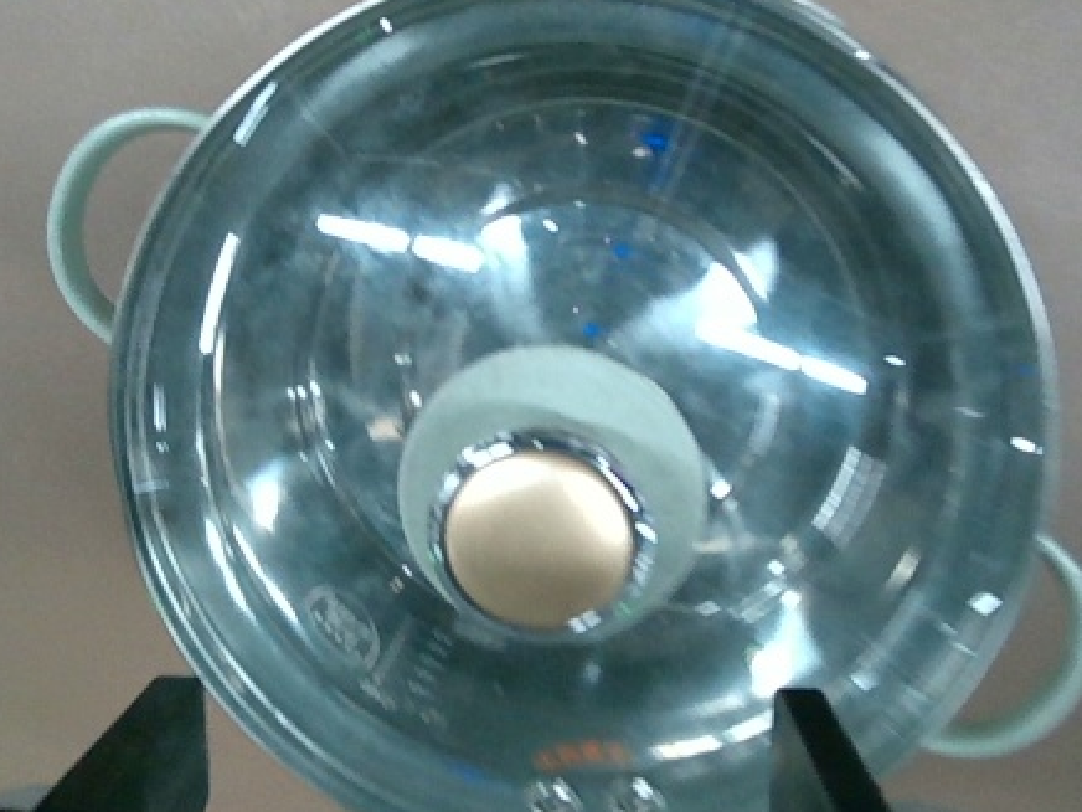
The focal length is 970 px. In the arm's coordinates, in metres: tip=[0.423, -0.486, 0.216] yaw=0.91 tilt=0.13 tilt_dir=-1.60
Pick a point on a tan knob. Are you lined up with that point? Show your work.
Tan knob: pixel (539, 547)
Spot straight below the gripper: (581, 440)
Offset right in the picture ~ 0.007 m (measured in the arm's xy plane; from this camera angle, the point appears left of the landing spot)
Offset up in the picture ~ 0.026 m (measured in the arm's xy plane; from this camera angle, the point appears below the landing spot)
Picture right, in the arm's axes = (cos(yaw), sin(yaw)) = (cos(0.91), sin(0.91)) = (0.614, 0.790)
Picture up, in the arm's axes = (-sin(yaw), cos(yaw)) = (-0.790, 0.614)
Move = offset right * picture right + offset up * picture up = 0.007 * (0.614, 0.790) + 0.026 * (-0.790, 0.614) = (-0.016, 0.021) m
New position = tip + move = (0.423, -0.486) + (-0.016, 0.021) = (0.407, -0.465) m
Length of the move = sqrt((-0.016)**2 + 0.021**2) = 0.026 m
Lined up (within 0.02 m)? 0.026 >= 0.02, so no
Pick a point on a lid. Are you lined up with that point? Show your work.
Lid: pixel (584, 356)
Spot straight below the gripper: (581, 440)
Offset right in the picture ~ 0.013 m
Offset up in the picture ~ 0.058 m
Picture right, in the arm's axes = (cos(yaw), sin(yaw)) = (cos(0.91), sin(0.91)) = (0.614, 0.790)
Picture up, in the arm's axes = (-sin(yaw), cos(yaw)) = (-0.790, 0.614)
Move = offset right * picture right + offset up * picture up = 0.013 * (0.614, 0.790) + 0.058 * (-0.790, 0.614) = (-0.038, 0.046) m
New position = tip + move = (0.423, -0.486) + (-0.038, 0.046) = (0.385, -0.440) m
Length of the move = sqrt((-0.038)**2 + 0.046**2) = 0.060 m
Lined up (within 0.02 m)? 0.060 >= 0.02, so no
